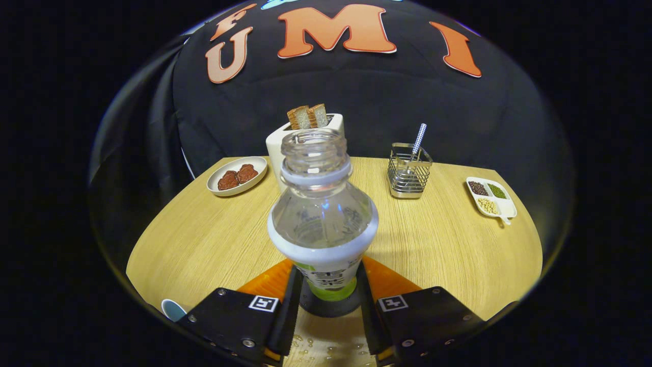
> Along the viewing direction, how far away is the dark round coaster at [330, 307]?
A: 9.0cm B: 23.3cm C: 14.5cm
C: 14.5cm
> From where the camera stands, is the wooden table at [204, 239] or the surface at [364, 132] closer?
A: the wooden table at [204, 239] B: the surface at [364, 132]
A: the wooden table at [204, 239]
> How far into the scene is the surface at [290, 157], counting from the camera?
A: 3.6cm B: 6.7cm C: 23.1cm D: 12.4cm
B: 6.7cm
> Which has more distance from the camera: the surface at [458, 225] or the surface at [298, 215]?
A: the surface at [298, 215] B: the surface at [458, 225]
B: the surface at [458, 225]
